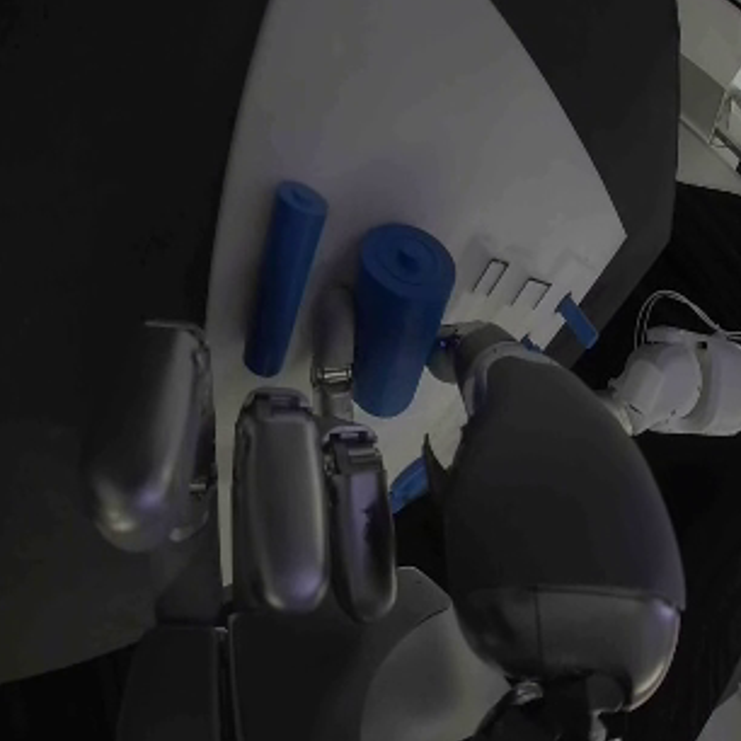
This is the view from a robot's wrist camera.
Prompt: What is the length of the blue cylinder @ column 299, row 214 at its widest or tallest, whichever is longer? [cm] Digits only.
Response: 4.6

